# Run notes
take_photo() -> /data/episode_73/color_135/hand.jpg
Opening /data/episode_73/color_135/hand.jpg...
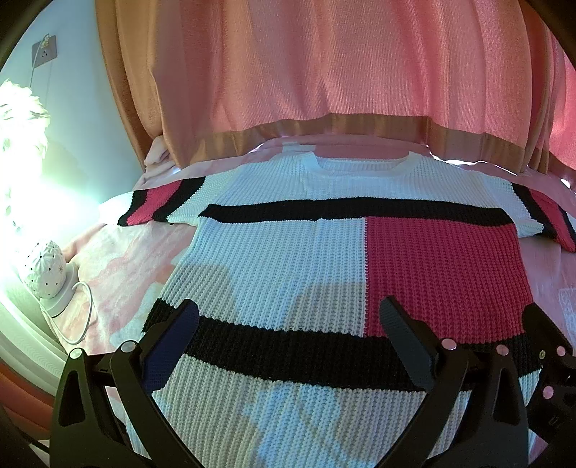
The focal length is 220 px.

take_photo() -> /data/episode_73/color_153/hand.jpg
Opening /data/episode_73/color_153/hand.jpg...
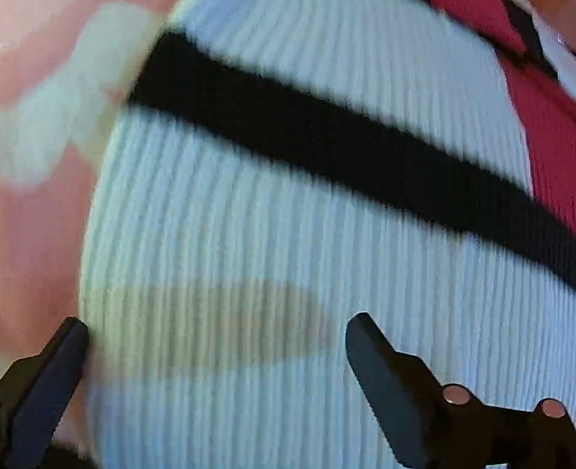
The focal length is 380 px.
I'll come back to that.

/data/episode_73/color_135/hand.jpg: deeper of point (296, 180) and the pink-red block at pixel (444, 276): point (296, 180)
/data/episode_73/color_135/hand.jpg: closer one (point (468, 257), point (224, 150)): point (468, 257)
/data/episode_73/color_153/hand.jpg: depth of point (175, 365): 11 cm
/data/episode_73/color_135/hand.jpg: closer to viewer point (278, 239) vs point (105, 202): point (278, 239)
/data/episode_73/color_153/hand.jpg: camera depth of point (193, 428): 11 cm
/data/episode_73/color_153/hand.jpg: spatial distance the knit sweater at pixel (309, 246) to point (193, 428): 8 cm
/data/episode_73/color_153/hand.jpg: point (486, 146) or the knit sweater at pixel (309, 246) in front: the knit sweater at pixel (309, 246)
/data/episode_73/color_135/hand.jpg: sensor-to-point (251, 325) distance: 20 cm
